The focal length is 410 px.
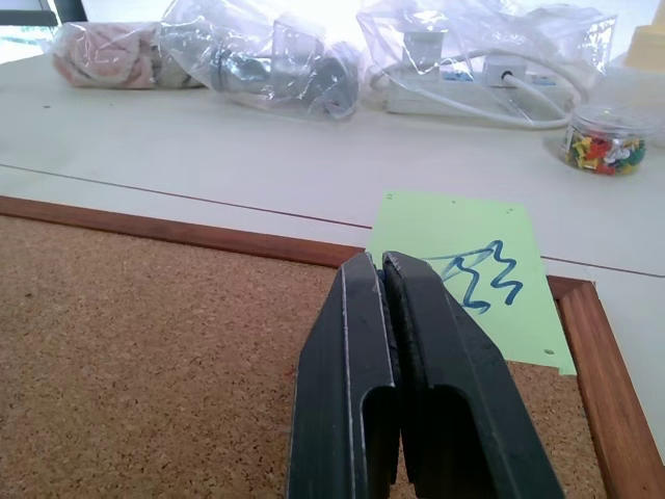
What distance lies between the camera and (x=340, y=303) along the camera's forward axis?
0.074 m

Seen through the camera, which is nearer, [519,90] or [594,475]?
[594,475]

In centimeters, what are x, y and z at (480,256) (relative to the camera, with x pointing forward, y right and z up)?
(21.0, 7.9, -0.4)

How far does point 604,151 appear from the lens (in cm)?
31.2

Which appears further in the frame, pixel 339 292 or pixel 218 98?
pixel 218 98

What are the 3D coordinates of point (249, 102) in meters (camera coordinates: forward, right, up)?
(0.442, -0.084, 0.159)

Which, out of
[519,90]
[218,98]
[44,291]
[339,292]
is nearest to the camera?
[339,292]

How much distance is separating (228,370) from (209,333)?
22 mm

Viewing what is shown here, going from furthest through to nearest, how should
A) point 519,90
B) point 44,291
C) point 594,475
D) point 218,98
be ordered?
point 218,98
point 519,90
point 44,291
point 594,475

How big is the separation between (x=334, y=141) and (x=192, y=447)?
0.969 feet

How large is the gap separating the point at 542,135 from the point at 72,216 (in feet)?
1.297

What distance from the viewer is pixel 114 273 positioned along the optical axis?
0.675ft

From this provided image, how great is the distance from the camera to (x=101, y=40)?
1.562 feet

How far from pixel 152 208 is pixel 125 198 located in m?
0.029

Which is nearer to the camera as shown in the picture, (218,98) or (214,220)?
(214,220)

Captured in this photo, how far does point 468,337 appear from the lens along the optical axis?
6.5cm

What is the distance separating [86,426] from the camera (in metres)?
0.139

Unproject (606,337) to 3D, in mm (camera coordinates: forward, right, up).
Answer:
(168, 115, -36)

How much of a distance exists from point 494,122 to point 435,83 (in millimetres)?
68

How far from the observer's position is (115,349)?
0.544 ft

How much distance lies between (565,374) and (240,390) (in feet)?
0.404

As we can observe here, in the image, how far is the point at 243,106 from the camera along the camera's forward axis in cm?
45.8

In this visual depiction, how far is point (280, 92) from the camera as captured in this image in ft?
1.409
